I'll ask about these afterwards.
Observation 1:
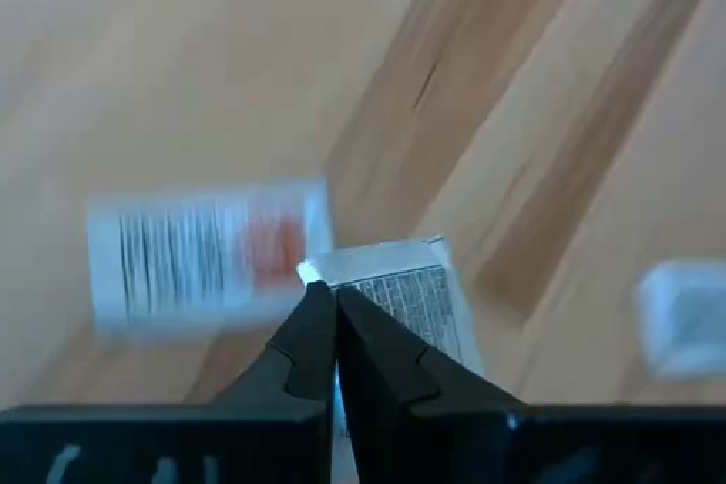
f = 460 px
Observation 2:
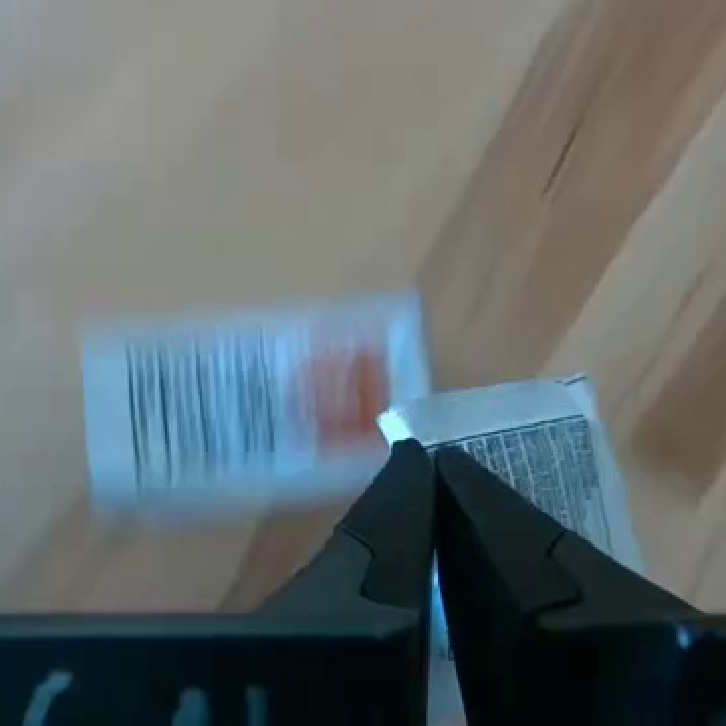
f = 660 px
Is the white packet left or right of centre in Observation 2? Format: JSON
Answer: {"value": "left"}
